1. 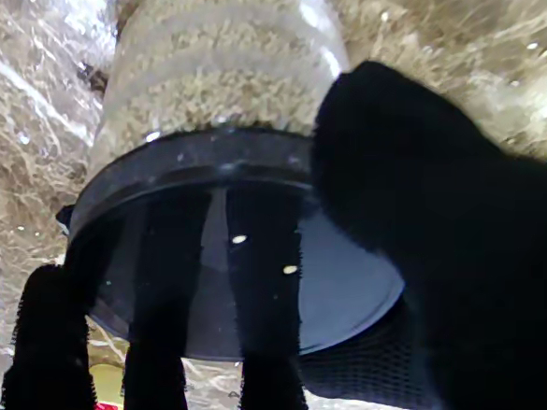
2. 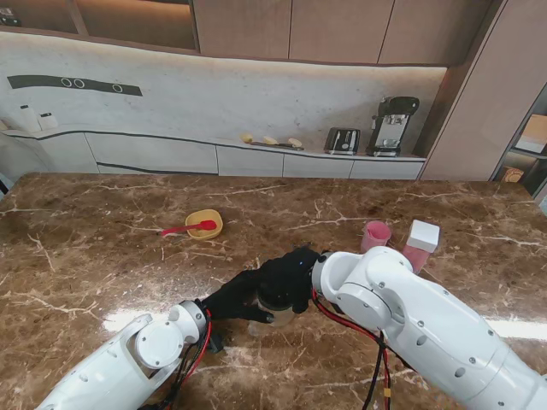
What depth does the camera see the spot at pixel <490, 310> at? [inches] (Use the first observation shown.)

Roughly 2.4 inches.

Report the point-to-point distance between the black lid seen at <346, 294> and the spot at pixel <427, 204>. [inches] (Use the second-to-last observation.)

Roughly 3.0 inches.

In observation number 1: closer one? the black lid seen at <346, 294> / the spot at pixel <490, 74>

The black lid seen at <346, 294>.

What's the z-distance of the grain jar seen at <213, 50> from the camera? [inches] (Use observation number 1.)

Roughly 5.3 inches.

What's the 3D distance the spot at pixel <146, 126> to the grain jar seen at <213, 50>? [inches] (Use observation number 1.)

Roughly 1.1 inches.

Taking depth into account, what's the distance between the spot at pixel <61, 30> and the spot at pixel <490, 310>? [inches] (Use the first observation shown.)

Roughly 6.5 inches.

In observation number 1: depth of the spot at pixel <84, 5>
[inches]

Roughly 6.6 inches.

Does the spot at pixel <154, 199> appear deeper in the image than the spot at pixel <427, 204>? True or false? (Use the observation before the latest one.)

True.

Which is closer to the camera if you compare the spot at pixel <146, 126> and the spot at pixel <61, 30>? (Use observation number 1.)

The spot at pixel <146, 126>.

